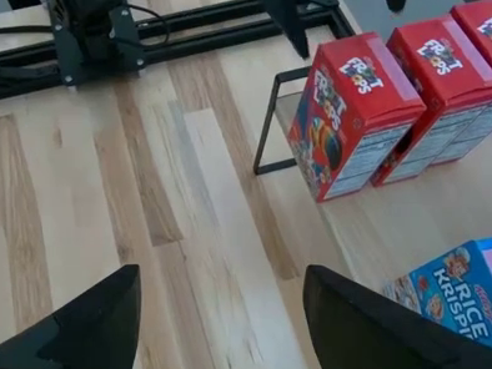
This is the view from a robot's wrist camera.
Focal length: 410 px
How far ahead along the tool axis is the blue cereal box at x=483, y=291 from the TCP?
9.4 cm.

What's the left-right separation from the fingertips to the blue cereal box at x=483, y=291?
15.1 cm to the right.

